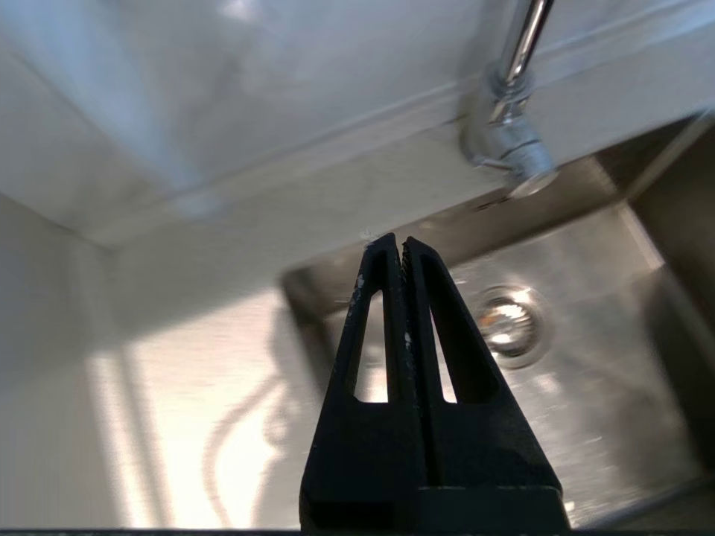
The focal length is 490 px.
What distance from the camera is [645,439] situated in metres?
0.615

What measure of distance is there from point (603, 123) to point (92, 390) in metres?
0.613

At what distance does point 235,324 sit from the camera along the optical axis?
48.8 cm

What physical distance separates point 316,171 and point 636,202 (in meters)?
0.456

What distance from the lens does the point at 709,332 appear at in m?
0.620

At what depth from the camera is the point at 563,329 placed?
0.665 meters

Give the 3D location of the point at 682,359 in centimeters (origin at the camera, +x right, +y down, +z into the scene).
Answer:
(43.2, 12.2, 63.7)

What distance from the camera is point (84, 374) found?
1.512 feet

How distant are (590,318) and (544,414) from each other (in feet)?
0.483

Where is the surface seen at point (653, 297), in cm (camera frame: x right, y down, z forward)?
(40.8, 4.1, 66.2)

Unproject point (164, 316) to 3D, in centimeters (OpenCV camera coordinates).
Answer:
(-19.6, 5.0, 49.0)

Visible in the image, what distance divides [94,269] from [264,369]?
0.208 meters

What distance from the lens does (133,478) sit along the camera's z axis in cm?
44.4

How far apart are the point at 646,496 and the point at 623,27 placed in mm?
550

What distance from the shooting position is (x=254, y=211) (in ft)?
1.686

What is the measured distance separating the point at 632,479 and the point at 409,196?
1.508ft

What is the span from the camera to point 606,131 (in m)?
0.546

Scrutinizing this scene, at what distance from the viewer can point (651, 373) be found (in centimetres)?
63.8
